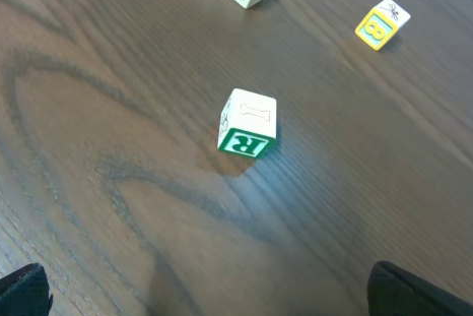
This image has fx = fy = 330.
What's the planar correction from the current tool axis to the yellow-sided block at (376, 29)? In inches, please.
6.3 inches right; 2.5 inches up.
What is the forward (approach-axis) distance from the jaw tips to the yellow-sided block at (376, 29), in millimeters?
262 millimeters.
